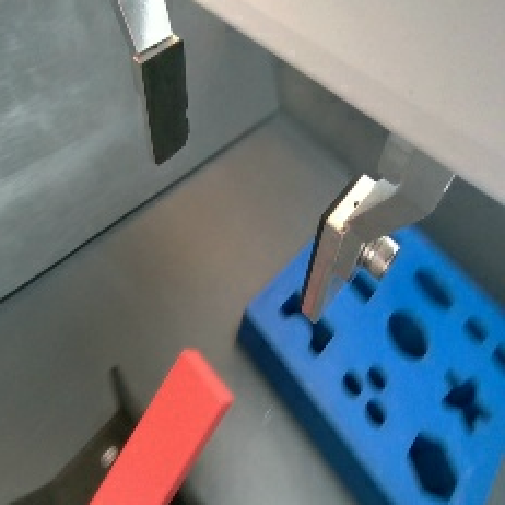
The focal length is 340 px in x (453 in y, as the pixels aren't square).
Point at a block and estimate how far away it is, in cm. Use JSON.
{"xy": [193, 401], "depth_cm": 22.9}
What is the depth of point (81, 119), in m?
0.390
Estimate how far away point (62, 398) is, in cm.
32.3
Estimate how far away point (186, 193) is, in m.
0.463
